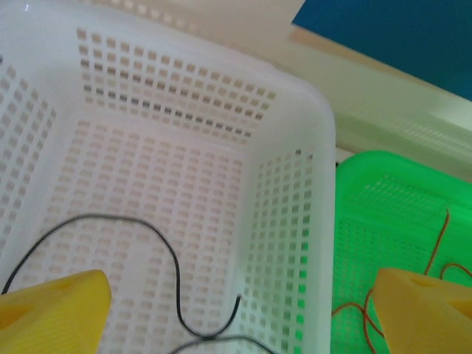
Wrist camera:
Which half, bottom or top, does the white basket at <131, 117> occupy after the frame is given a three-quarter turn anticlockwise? top
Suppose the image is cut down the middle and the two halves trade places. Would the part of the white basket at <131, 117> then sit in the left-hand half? no
